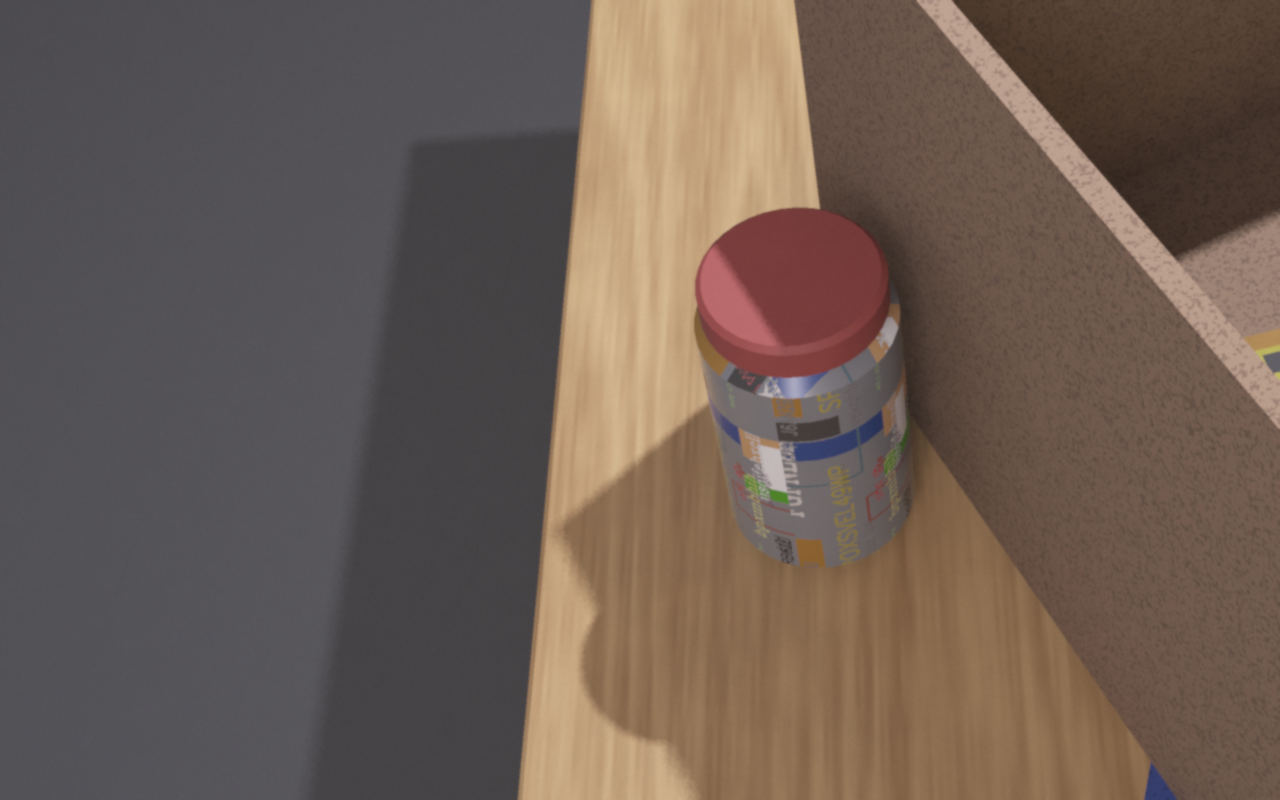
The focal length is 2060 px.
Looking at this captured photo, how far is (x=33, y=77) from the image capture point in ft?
6.996

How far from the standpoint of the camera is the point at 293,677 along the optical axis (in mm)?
1637

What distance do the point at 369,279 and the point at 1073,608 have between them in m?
1.297

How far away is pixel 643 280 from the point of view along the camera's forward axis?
0.809m

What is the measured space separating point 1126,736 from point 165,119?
1586 mm

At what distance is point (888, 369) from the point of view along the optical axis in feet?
2.118

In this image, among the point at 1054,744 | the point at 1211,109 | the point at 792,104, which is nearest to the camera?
the point at 1054,744

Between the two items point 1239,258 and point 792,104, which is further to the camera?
point 792,104

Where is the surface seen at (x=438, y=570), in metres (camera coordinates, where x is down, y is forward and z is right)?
(0.139, 1.678, -0.164)

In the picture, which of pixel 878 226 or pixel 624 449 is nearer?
pixel 878 226

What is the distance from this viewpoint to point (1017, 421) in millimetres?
634

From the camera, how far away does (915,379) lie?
723mm

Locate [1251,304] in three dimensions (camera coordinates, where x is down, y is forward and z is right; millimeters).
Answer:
(-35, 752, 224)

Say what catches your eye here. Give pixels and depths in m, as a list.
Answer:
- jar [806, 385]: 0.632 m

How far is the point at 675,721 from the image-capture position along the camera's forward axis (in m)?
0.688

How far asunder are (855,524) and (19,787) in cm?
111.0

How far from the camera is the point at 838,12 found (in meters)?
0.630

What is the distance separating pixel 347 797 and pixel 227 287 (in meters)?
0.556
